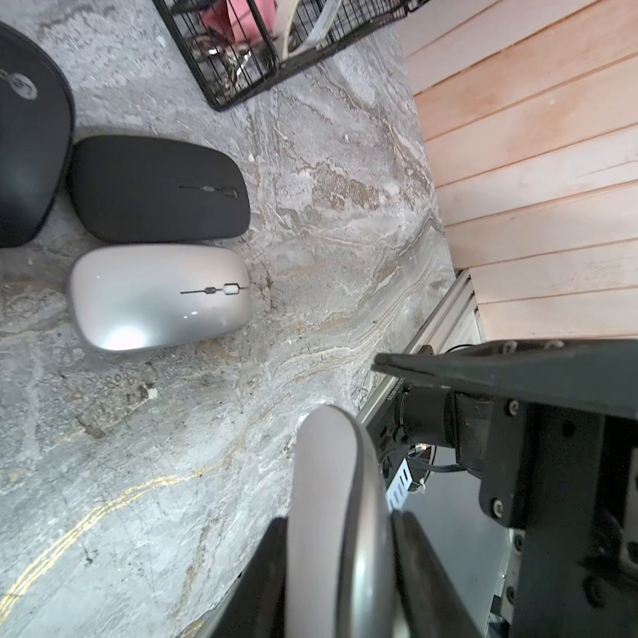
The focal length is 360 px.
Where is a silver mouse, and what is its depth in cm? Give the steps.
Location: (153, 294)
Opposite edges: (71, 304), (249, 283)
Size in the image = √((249 − 71)² + (304 − 283)²) = 179 px
True size ≈ 10.3 cm
Distance = focal length × true size / size in the image = 360 × 10.3 / 179 = 20.7 cm
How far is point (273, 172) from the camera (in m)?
0.309
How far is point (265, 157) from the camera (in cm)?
30.3
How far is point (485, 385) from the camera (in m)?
0.108
